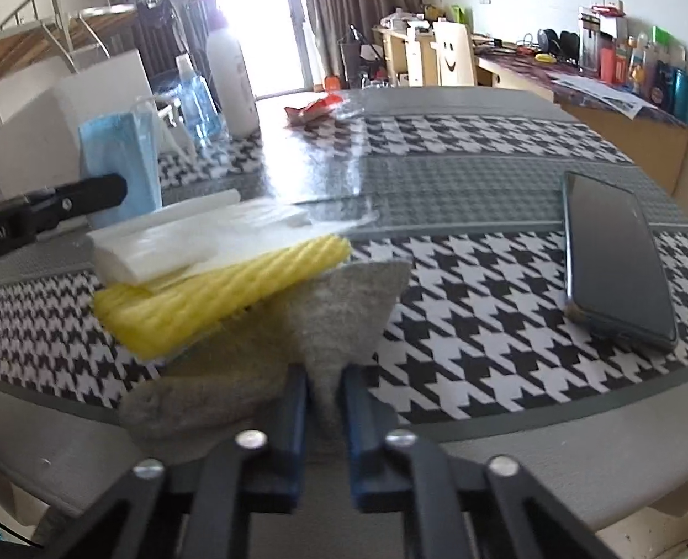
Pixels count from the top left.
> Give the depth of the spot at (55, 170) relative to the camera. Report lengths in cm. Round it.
24 centimeters
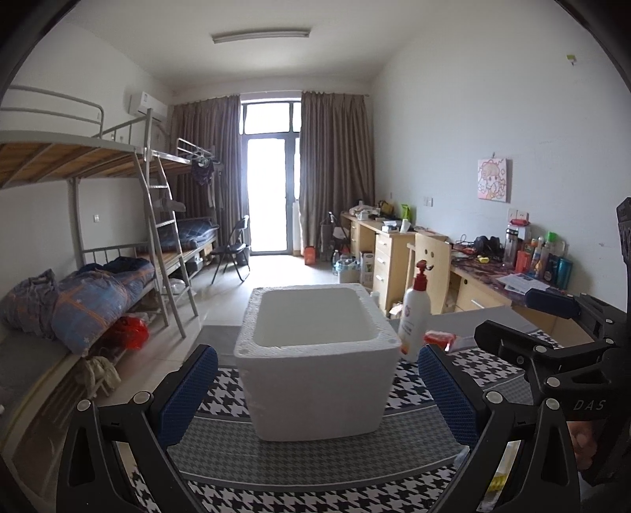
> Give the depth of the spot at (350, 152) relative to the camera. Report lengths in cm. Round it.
343 centimeters
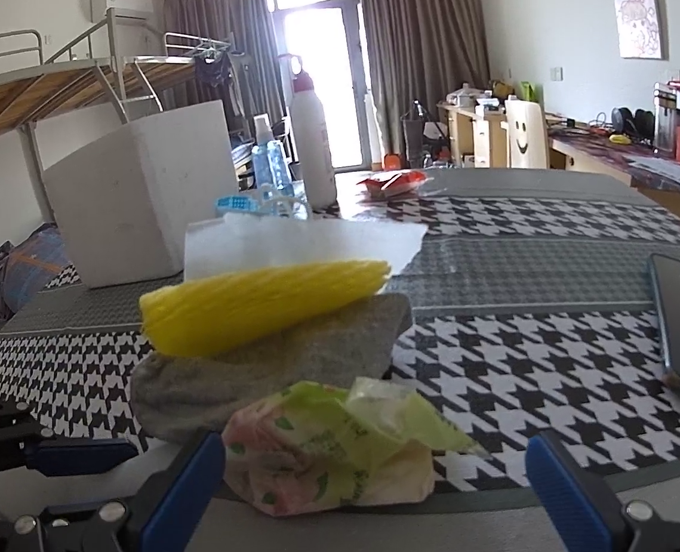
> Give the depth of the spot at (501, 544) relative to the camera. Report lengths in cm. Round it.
9 centimeters
